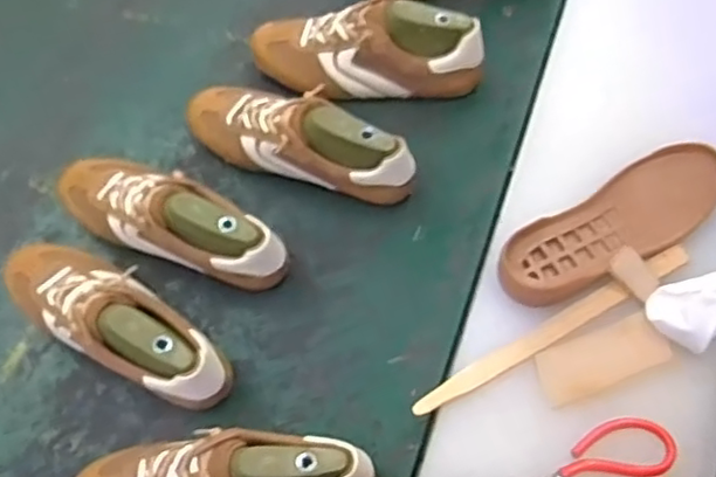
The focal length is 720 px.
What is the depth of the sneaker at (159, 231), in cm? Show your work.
Opposite edges: (58, 178), (288, 260)
Real size parallel to the image plane ≈ 25.2 cm
Apparent size = sqrt((288 - 58)^2 + (260 - 178)^2) = 244 px
Distance from the camera = focal length * real size / apparent size = 720 * 25.2 / 244 = 74.4 cm
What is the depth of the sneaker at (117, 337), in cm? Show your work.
Opposite edges: (7, 257), (232, 384)
Real size parallel to the image plane ≈ 25.0 cm
Apparent size = sqrt((232 - 7)^2 + (384 - 257)^2) = 258 px
Distance from the camera = focal length * real size / apparent size = 720 * 25.0 / 258 = 69.8 cm
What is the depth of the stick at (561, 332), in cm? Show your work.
Opposite edges: (414, 412), (685, 251)
Real size parallel to the image plane ≈ 29.2 cm
Apparent size = sqrt((685 - 414)^2 + (412 - 251)^2) = 315 px
Distance from the camera = focal length * real size / apparent size = 720 * 29.2 / 315 = 66.7 cm
